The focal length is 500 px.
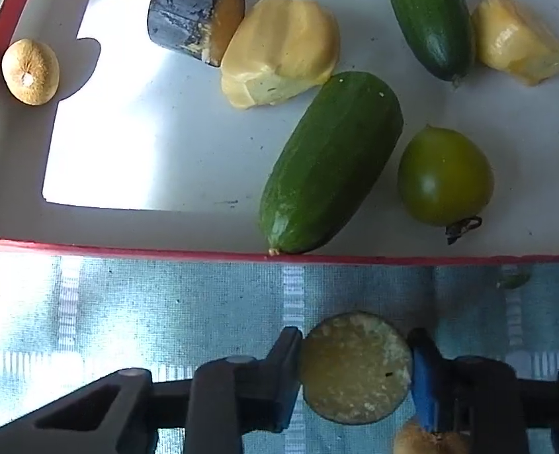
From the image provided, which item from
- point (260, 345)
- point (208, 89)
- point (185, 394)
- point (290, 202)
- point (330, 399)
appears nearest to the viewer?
point (185, 394)

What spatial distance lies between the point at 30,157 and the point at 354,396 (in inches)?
6.53

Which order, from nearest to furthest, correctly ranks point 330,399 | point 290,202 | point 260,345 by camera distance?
point 330,399, point 290,202, point 260,345

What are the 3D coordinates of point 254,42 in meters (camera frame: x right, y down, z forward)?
(-0.011, -0.068, 0.175)

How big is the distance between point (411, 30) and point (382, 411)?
0.148 m

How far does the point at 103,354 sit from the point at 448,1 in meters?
0.198

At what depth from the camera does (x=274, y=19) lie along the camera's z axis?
0.179 meters

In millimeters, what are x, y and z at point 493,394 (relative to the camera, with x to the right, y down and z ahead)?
(38, 31, 80)

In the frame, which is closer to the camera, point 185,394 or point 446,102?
point 185,394

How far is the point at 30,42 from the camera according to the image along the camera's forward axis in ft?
0.599

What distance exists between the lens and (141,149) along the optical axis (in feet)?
0.646

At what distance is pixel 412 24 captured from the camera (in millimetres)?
188

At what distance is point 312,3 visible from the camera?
18.2 cm

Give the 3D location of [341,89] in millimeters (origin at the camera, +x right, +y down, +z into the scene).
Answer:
(21, -47, 164)

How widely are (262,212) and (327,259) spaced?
26 millimetres

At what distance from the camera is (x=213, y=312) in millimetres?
183

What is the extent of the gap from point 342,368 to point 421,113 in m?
0.118

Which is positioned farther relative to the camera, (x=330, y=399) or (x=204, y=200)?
(x=204, y=200)

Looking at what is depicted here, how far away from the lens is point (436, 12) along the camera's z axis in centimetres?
18.1

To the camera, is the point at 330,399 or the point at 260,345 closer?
the point at 330,399

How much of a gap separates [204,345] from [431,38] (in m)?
0.150

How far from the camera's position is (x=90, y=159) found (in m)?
0.196

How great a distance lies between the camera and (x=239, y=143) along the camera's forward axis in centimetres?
19.6
